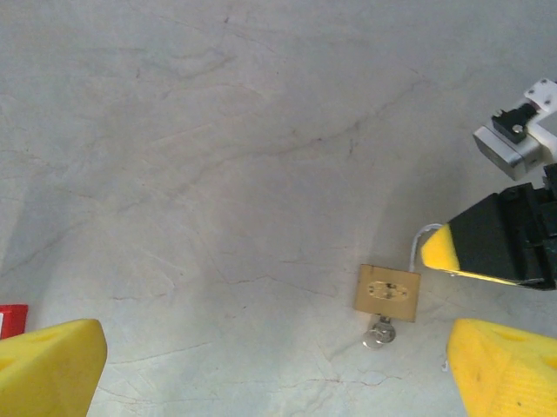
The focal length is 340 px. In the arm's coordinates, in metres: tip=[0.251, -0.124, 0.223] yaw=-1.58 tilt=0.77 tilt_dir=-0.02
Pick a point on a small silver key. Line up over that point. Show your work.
Small silver key: pixel (379, 333)
Going straight down, the gripper lands at: (273, 326)
Gap right in the picture: about 0.089 m
Gap up in the picture: about -0.006 m
Picture right, in the arm's axes = (cos(yaw), sin(yaw)) = (cos(-1.58), sin(-1.58)) = (-0.009, -1.000)
Picture up, in the arm's axes = (-sin(yaw), cos(yaw)) = (1.000, -0.009)
Move = gap right * picture right + gap up * picture up = 0.089 * (-0.009, -1.000) + (-0.006) * (1.000, -0.009) = (-0.007, -0.089) m
New position = tip + move = (0.251, -0.124) + (-0.007, -0.089) = (0.244, -0.213) m
Length of the move = sqrt((-0.007)^2 + (-0.089)^2) = 0.089 m
Lined up already (within 0.02 m)? 0.089 >= 0.02, so no
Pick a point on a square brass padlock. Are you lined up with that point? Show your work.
Square brass padlock: pixel (387, 292)
Going straight down, the gripper lands at: (273, 326)
Gap right in the picture: about 0.094 m
Gap up in the picture: about 0.026 m
Picture right, in the arm's axes = (cos(yaw), sin(yaw)) = (cos(-1.58), sin(-1.58)) = (-0.009, -1.000)
Picture up, in the arm's axes = (-sin(yaw), cos(yaw)) = (1.000, -0.009)
Move = gap right * picture right + gap up * picture up = 0.094 * (-0.009, -1.000) + 0.026 * (1.000, -0.009) = (0.025, -0.094) m
New position = tip + move = (0.251, -0.124) + (0.025, -0.094) = (0.276, -0.218) m
Length of the move = sqrt(0.025^2 + (-0.094)^2) = 0.097 m
Lined up (within 0.02 m)? 0.097 >= 0.02, so no
